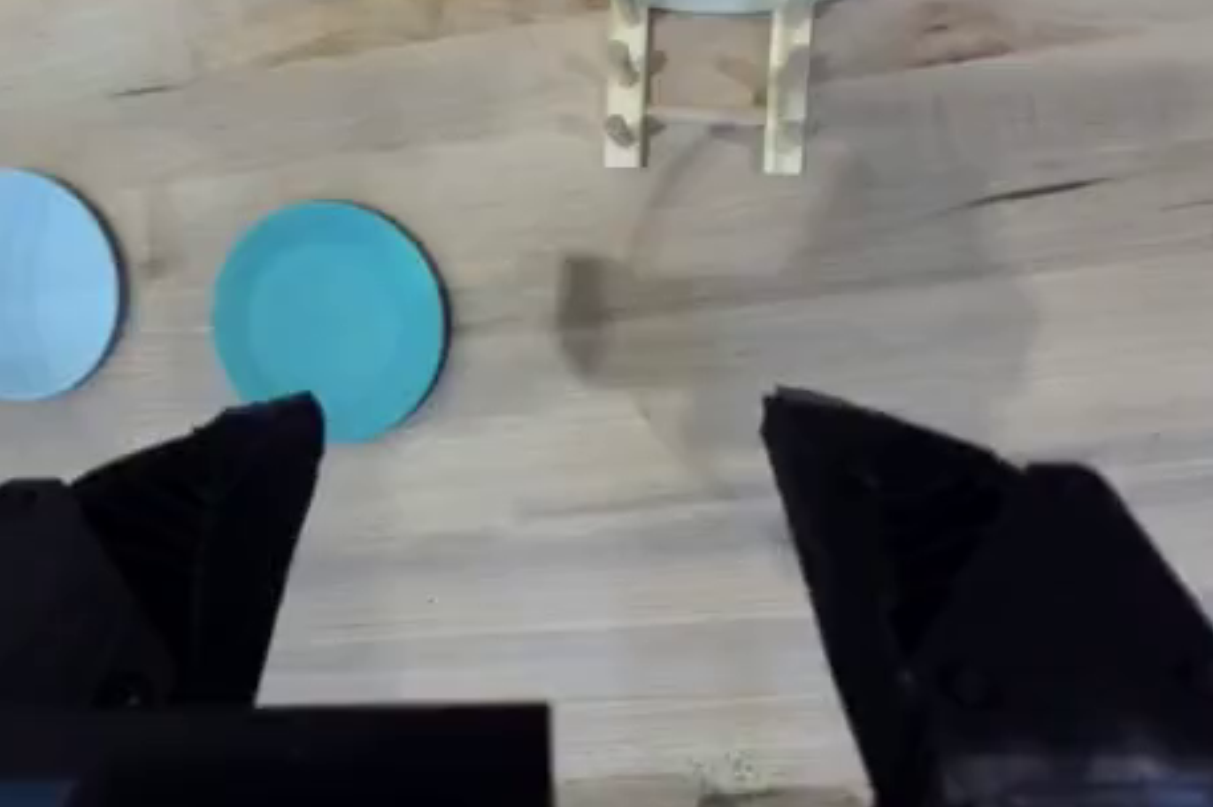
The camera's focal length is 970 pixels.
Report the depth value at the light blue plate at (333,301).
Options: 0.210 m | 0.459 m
0.459 m

